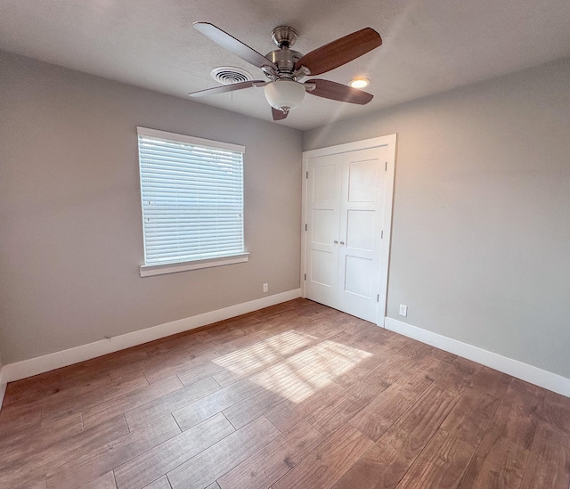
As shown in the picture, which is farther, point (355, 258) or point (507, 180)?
point (355, 258)

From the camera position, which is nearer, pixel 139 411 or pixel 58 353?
pixel 139 411

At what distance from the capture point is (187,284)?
2.98 metres

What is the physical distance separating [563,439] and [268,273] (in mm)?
2967

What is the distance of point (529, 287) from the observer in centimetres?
215

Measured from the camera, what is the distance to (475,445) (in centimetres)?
158

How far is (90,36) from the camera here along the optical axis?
1.71 metres

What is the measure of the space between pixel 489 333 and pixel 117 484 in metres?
2.91

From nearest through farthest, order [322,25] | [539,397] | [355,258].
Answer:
[322,25] → [539,397] → [355,258]

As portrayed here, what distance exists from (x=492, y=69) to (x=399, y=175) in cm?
108

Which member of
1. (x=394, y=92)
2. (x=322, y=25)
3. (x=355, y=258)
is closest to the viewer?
(x=322, y=25)

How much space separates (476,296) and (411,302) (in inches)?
23.7

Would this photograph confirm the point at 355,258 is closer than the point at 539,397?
No

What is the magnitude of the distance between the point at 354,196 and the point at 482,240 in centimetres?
141

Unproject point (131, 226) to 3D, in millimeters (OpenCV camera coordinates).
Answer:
(-1477, -171, 2549)

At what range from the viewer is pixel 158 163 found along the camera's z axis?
265 cm

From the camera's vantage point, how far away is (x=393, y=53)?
1.87m

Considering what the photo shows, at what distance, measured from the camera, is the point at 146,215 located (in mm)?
2617

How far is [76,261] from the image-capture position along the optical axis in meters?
2.30

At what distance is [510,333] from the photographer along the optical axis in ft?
7.43

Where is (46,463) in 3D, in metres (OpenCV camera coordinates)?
(-1.30, 1.20, 1.45)

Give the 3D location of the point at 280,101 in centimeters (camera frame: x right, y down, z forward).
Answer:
(-3, -83, 154)

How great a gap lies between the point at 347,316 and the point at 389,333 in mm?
592
